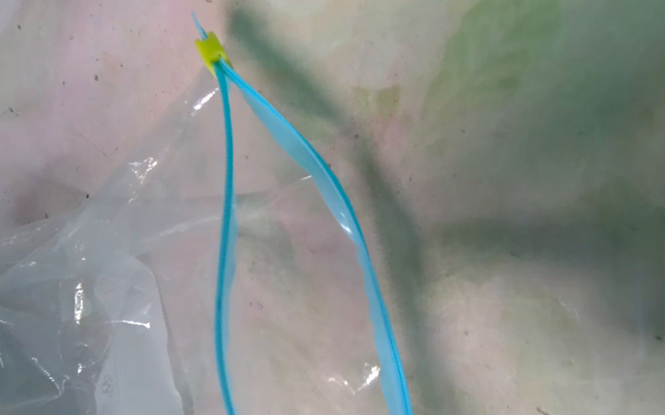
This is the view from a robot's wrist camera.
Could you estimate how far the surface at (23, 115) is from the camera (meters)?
0.287
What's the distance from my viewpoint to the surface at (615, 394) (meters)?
0.109
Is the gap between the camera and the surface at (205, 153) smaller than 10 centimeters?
No
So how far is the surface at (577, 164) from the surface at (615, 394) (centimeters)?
6.4
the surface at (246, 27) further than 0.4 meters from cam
No
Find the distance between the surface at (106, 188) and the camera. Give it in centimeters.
24.4
